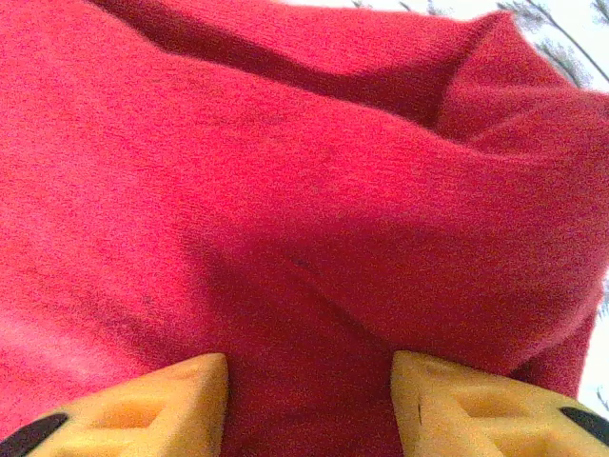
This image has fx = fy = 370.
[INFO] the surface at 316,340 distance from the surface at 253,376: 18 mm
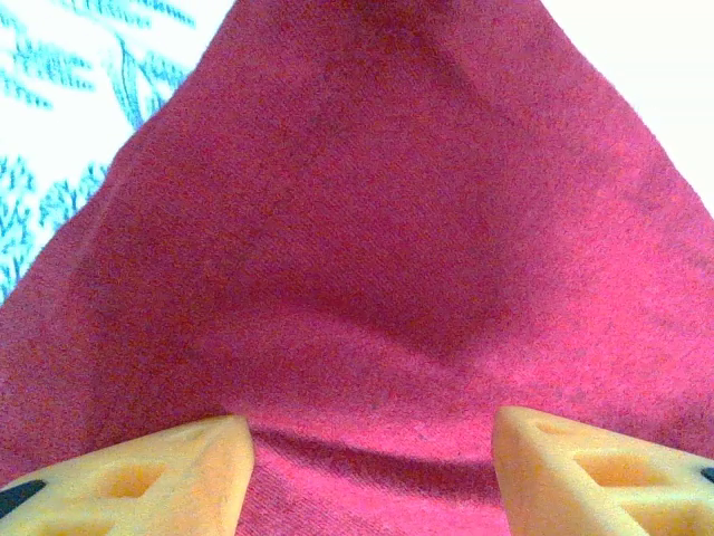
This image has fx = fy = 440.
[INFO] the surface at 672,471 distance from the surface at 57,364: 105 mm
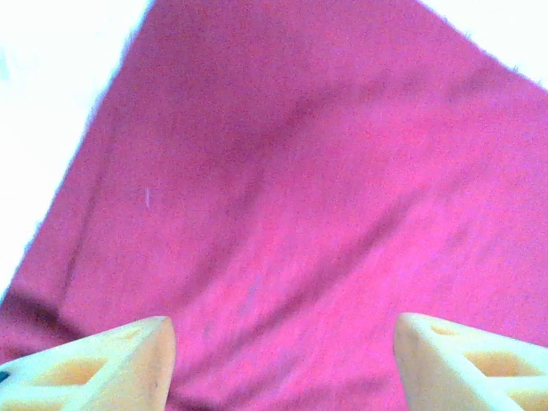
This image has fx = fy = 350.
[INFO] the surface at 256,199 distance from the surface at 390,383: 144 mm
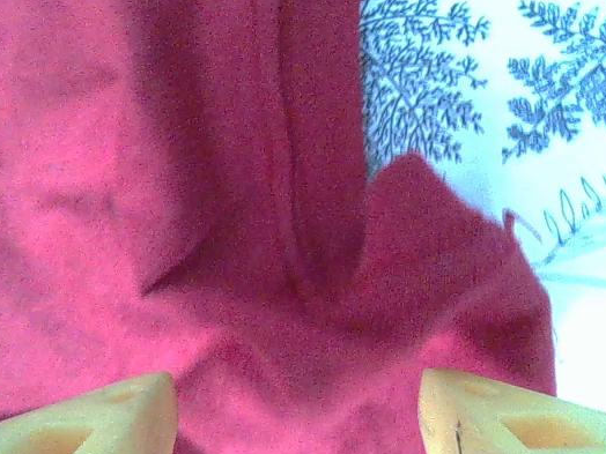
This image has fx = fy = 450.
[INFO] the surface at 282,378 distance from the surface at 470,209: 65 mm
